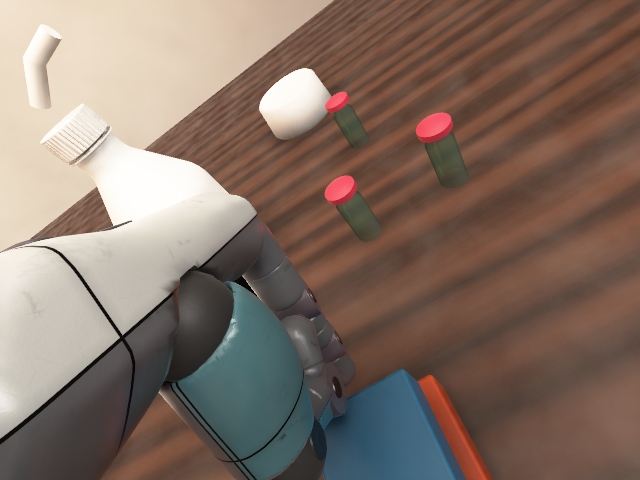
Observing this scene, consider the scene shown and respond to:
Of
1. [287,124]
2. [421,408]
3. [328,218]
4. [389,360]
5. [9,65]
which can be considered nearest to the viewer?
[421,408]

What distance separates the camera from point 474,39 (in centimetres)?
39.3

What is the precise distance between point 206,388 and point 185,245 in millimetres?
38

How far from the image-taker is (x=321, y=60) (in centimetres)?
60.1

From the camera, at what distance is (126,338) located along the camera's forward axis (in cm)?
7.2

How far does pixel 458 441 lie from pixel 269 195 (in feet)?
1.067

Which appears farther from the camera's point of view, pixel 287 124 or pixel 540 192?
pixel 287 124

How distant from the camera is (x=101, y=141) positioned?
0.259 m

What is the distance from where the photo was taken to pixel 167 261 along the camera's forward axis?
0.091m

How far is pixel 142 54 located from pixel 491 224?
3.377 ft

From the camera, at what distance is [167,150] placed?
765 millimetres

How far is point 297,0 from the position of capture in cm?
95.0

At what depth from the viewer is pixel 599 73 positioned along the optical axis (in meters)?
0.273

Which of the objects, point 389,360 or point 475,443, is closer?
point 475,443

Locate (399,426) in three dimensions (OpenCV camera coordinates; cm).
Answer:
(3.3, 7.7, 14.7)

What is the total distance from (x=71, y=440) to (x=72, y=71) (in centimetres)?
115.5

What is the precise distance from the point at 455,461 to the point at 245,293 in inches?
4.44

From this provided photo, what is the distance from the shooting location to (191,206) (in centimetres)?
12.1

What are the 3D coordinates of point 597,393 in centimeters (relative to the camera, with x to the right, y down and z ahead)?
(12.8, 7.1, 16.3)

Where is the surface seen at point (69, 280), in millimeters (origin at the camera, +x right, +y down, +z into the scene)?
(-49, 8, 70)

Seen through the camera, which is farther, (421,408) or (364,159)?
(364,159)

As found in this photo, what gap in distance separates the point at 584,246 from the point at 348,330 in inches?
6.04

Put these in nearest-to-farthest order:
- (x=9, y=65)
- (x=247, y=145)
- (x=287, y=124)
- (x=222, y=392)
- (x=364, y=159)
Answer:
(x=222, y=392) → (x=364, y=159) → (x=287, y=124) → (x=247, y=145) → (x=9, y=65)
